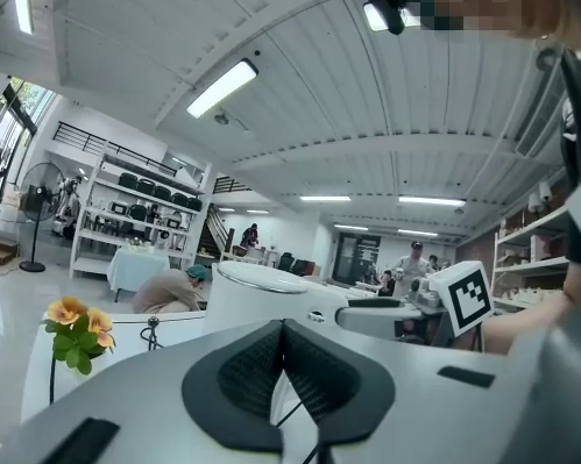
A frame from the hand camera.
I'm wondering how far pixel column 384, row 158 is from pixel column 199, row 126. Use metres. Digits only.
3.13

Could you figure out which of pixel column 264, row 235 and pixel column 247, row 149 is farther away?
pixel column 264, row 235

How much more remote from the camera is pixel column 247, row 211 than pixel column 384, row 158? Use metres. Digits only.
3.11

